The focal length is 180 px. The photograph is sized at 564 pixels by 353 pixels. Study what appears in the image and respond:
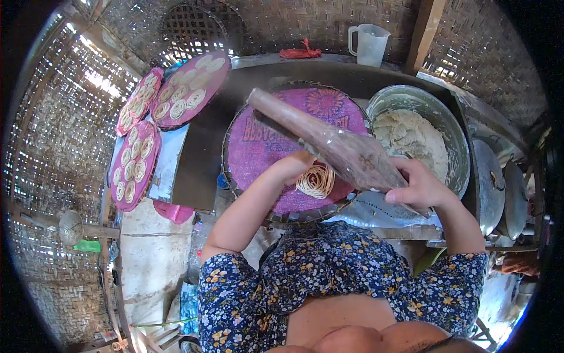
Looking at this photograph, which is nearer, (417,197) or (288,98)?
(417,197)

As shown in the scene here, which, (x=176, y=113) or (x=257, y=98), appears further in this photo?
(x=176, y=113)

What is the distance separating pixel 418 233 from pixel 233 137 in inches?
26.74

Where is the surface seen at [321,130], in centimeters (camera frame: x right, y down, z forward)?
(4.6, -5.5, 20.1)

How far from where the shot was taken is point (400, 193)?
200mm

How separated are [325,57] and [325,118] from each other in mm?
406

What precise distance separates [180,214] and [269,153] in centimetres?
53.0

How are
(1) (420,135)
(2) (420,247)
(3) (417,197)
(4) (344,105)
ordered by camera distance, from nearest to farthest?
(3) (417,197), (4) (344,105), (1) (420,135), (2) (420,247)

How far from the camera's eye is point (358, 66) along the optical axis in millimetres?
572

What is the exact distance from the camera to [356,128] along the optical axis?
0.40m

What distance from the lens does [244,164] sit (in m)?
0.44

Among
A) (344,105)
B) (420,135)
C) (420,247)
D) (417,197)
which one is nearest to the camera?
(417,197)

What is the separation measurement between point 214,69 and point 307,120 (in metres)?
0.50

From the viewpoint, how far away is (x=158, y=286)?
96.2 cm

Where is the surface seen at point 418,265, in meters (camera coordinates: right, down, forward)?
(1.039, 0.671, 0.952)

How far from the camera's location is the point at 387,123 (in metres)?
0.55

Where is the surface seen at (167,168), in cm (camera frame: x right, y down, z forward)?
(-34.8, -2.9, 46.8)

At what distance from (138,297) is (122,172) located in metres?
0.97

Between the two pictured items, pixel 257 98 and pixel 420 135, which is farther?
pixel 420 135

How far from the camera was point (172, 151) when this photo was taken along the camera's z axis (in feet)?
1.56

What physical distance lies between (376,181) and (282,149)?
0.883ft

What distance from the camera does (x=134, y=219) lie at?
0.83m

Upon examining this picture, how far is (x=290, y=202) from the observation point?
39.4cm
